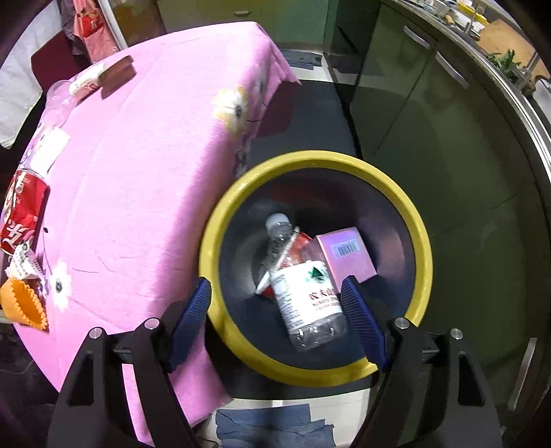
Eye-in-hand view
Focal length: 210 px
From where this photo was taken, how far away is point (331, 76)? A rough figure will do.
1219 mm
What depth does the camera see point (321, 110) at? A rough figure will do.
1107 mm
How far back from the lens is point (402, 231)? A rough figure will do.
212 mm
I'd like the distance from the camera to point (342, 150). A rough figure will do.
1013 mm
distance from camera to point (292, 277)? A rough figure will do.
228 mm
